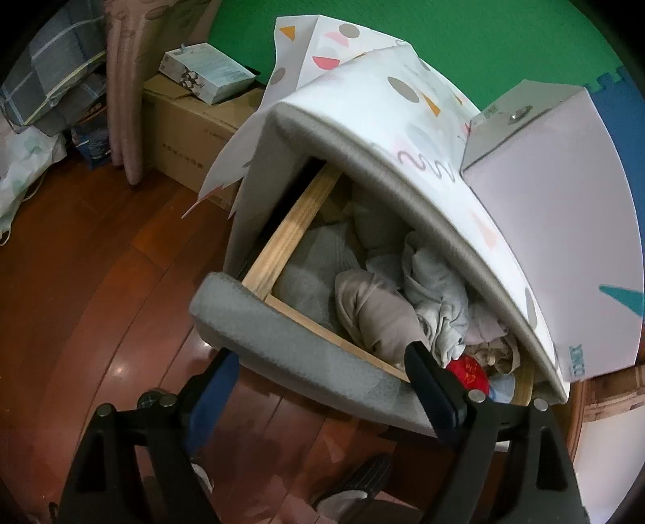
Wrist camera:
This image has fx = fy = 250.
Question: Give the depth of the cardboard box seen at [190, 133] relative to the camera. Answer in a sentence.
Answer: The cardboard box seen at [190, 133] has a depth from the camera of 370 millimetres.

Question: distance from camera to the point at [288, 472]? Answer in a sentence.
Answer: Judging by eye, the point at [288, 472] is 434 millimetres from the camera.

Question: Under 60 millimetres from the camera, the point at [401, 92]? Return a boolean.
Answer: false

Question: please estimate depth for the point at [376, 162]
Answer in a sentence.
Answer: The point at [376, 162] appears at a camera distance of 102 millimetres.

